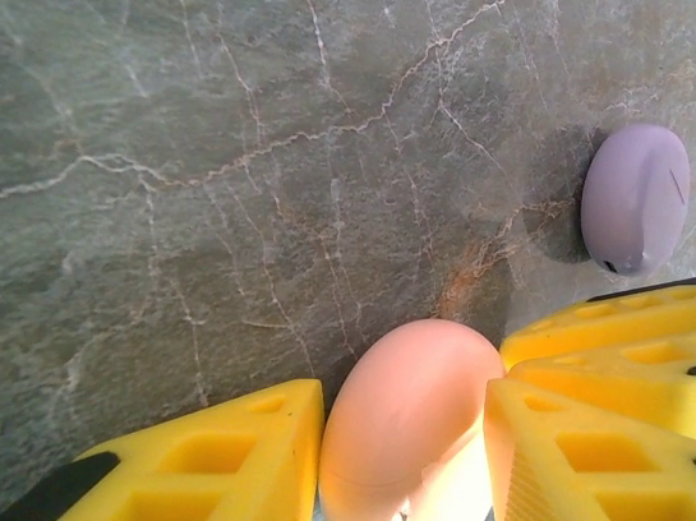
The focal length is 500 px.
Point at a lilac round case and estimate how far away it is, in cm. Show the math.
Position in the image: (636, 185)
Opposite edges: (624, 273), (645, 124)
Span in the image = √((645 - 624)² + (273 - 124)²) = 150 px
True span ≈ 4.7 cm
Distance = focal length × true span / span in the image = 500 × 4.7 / 150 = 15.7 cm
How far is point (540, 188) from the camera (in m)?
0.143
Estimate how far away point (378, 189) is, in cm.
10.1
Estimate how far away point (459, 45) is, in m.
0.111
